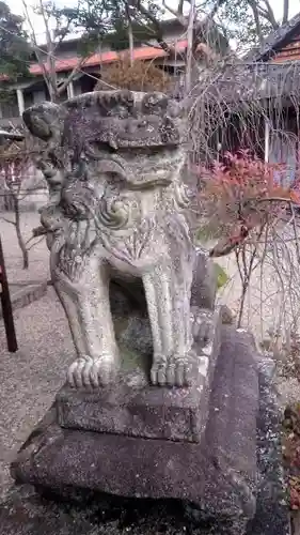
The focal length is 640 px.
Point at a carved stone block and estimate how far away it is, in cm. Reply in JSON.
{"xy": [148, 400], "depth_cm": 176.9}
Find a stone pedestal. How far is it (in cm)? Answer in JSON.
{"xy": [153, 456], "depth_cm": 169.6}
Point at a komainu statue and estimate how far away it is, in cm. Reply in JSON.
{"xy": [117, 225], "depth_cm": 172.6}
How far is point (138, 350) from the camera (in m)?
1.991
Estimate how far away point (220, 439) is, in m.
1.745
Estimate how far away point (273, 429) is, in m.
1.968
